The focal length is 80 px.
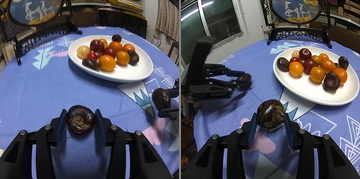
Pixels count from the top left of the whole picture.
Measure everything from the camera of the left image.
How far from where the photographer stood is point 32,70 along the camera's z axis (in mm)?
221

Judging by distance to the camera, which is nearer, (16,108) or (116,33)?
(16,108)

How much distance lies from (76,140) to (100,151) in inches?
1.66

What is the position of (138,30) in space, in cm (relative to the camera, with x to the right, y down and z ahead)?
(102.6, -117.5, 119.4)

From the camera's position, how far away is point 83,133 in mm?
99

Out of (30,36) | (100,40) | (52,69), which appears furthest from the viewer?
(30,36)

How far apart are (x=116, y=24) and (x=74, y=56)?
2.44 m

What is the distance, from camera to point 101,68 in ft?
0.65

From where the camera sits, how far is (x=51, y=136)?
6.4 cm

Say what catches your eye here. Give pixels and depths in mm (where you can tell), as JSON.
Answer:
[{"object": "dark water chestnut", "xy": [81, 122]}, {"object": "blue tablecloth", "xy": [33, 89], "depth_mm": 171}]

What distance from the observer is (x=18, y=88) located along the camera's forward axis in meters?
0.17

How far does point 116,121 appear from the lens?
0.13 meters

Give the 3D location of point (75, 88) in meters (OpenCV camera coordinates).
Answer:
(-0.030, -0.002, 0.173)

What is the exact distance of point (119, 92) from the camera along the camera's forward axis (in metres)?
0.17

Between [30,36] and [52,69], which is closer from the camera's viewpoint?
[52,69]

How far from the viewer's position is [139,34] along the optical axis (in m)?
1.21

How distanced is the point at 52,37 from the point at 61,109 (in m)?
0.43

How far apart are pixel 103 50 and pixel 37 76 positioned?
0.629 ft
